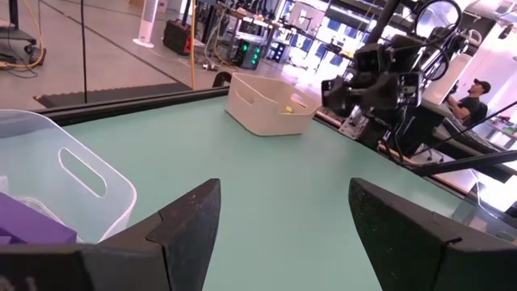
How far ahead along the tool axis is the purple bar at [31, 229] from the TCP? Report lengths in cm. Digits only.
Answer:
6.0
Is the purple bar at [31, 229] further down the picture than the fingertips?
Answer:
yes
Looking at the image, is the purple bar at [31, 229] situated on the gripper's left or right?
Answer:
left
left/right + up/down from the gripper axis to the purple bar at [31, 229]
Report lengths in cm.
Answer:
17.8 left / 6.5 down
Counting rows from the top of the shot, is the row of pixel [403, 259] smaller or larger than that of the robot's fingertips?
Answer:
larger
